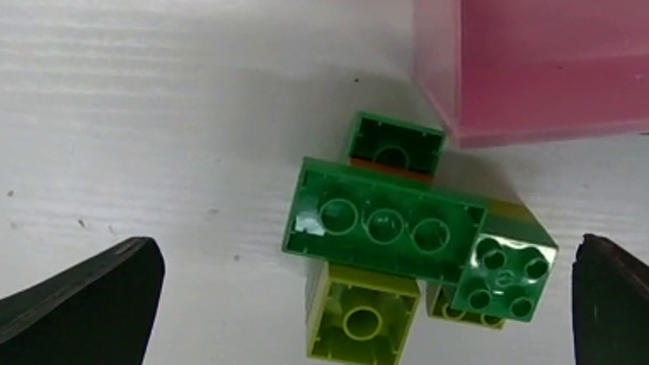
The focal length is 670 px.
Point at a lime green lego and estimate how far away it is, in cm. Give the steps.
Location: (361, 311)
Opposite edges: (308, 308), (409, 327)
Apparent span = sqrt((409 - 308)**2 + (327 - 308)**2) = 103 px
Physical span ~ 3.4 cm
Distance = focal length * physical span / apparent span = 670 * 3.4 / 103 = 22.1 cm
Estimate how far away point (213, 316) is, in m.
0.275
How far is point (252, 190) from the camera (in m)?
0.257
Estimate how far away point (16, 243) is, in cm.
25.6
